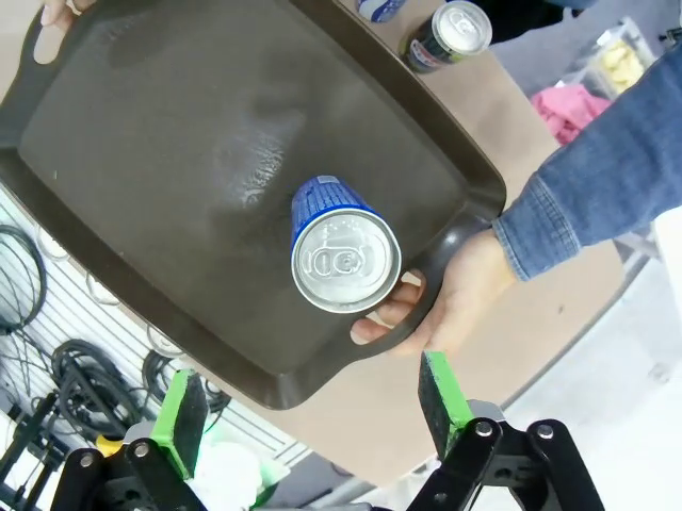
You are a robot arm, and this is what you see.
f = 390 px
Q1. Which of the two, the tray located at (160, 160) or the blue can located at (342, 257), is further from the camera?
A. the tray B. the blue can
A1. A

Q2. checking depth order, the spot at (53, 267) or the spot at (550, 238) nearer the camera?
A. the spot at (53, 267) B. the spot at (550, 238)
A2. B

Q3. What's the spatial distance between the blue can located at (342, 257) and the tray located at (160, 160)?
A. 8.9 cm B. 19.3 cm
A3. B

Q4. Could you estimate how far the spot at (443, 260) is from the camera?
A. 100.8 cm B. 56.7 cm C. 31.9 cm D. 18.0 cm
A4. C

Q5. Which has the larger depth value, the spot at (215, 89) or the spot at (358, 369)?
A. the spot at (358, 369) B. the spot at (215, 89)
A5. A

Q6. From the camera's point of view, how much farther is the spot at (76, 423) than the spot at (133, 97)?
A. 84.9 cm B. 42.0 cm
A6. B

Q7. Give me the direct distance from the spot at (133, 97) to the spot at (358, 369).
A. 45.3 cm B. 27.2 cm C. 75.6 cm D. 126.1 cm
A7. A

